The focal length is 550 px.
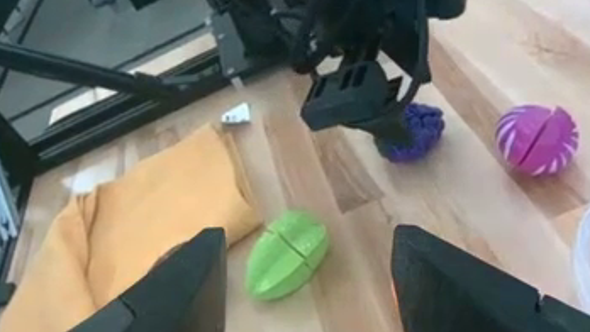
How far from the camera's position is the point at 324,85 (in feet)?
1.233

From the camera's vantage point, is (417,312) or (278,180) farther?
(278,180)

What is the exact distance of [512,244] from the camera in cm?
39.4

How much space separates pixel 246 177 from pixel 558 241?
28.6 centimetres

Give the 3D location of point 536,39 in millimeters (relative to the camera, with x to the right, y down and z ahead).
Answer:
(231, -122, 543)

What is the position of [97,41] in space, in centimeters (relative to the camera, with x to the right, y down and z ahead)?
(-126.0, -79.3, 341.3)

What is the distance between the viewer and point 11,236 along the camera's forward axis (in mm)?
637

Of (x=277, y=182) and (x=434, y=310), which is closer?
(x=434, y=310)

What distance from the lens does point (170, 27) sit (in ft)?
10.287

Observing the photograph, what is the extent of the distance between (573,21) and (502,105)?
131mm

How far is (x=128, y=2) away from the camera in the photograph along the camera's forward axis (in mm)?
992

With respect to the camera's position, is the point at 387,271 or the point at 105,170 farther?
the point at 105,170

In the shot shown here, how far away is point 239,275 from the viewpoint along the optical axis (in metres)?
0.465

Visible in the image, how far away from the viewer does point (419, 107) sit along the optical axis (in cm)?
47.9

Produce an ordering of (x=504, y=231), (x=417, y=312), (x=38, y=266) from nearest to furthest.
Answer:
(x=417, y=312)
(x=504, y=231)
(x=38, y=266)

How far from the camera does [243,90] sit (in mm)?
680

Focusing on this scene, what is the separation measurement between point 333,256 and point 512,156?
15.4cm

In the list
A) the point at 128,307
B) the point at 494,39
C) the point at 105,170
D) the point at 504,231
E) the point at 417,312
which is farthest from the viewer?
the point at 105,170

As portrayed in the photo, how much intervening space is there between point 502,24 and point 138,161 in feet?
1.423

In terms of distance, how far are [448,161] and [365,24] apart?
0.158 meters

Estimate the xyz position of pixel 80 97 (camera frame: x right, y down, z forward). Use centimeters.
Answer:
(-33.8, -10.8, 84.4)

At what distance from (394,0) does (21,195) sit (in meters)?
0.558

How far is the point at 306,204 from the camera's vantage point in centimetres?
49.7
